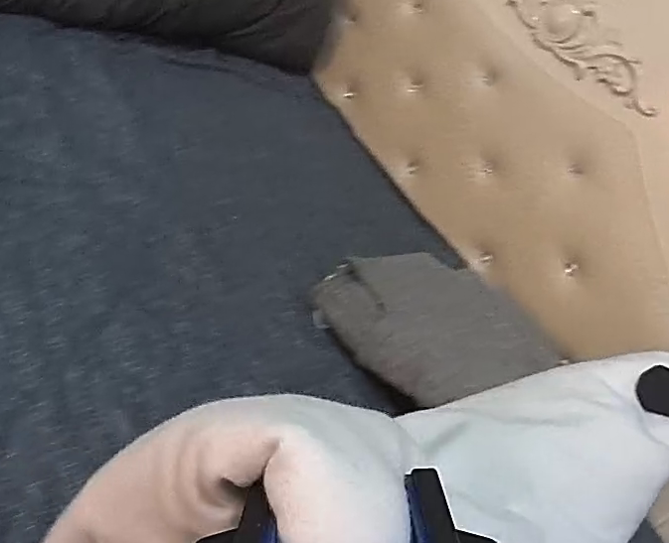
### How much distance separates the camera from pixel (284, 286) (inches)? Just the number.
27.5

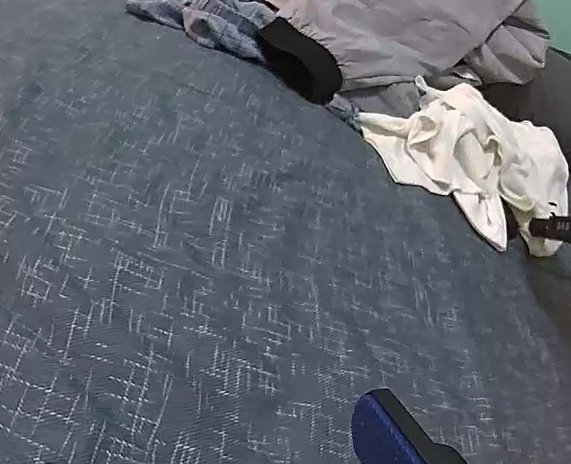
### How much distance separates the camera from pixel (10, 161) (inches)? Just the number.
8.7

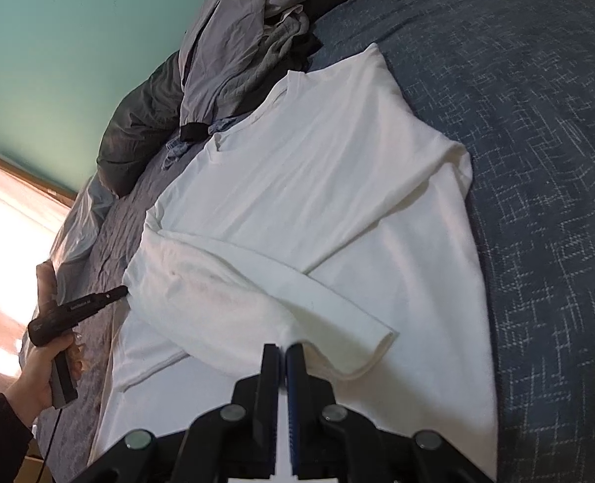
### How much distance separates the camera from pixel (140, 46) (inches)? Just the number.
35.6

